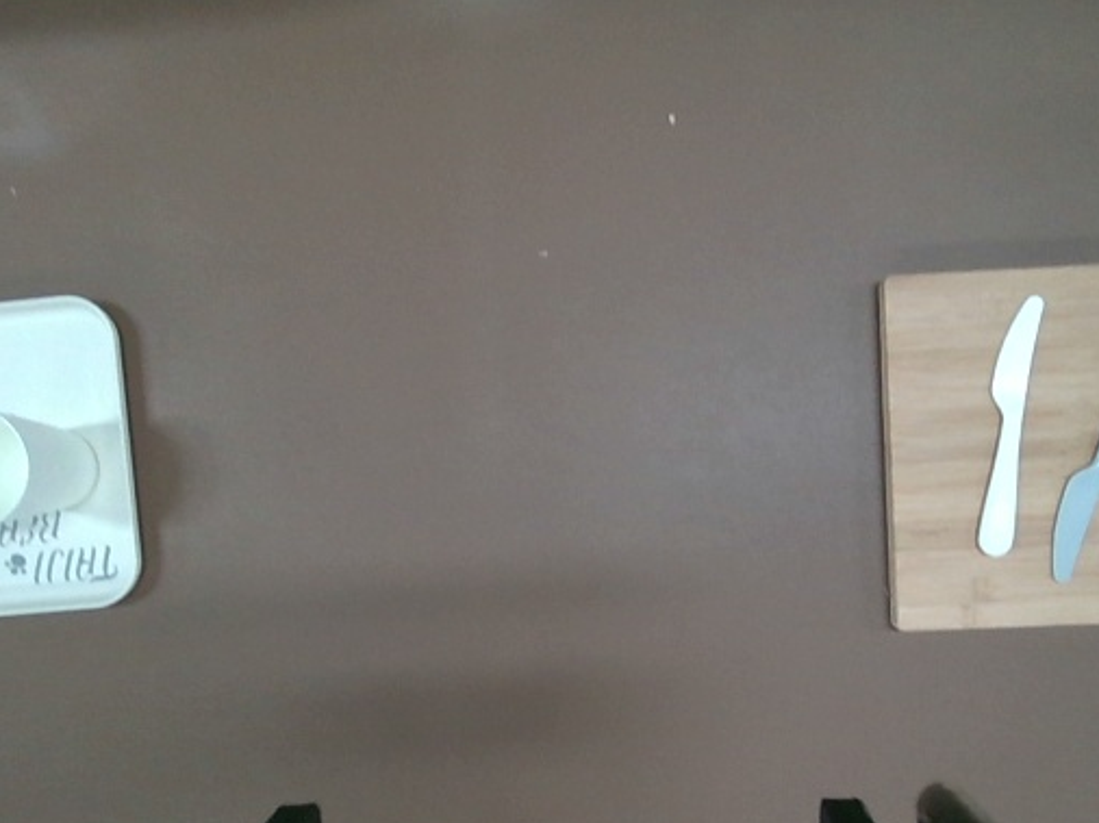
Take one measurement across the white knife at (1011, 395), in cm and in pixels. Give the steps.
Physical span ≈ 16.9 cm
Endpoints: (991, 554), (1023, 302)
Span in pixels = √((1023 - 991)² + (554 - 302)²) = 254 px
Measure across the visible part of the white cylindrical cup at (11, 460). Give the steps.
Physical span ≈ 6.2 cm
Endpoints: (11, 415), (11, 515)
Span in pixels = 515 - 415 = 100 px
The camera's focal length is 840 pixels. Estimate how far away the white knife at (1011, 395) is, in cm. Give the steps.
Depth = focal length · physical span / span in pixels = 840 · 16.9 / 254 = 55.9 cm
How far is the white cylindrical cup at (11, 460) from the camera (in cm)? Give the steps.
Depth = focal length · physical span / span in pixels = 840 · 6.2 / 100 = 52.1 cm
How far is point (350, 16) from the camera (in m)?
0.581
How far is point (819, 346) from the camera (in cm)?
57.4
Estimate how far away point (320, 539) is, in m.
0.592
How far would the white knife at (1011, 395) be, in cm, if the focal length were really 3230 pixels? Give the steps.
Depth = focal length · physical span / span in pixels = 3230 · 16.9 / 254 = 214.9 cm
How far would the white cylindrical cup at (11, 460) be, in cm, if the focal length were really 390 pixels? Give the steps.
Depth = focal length · physical span / span in pixels = 390 · 6.2 / 100 = 24.2 cm
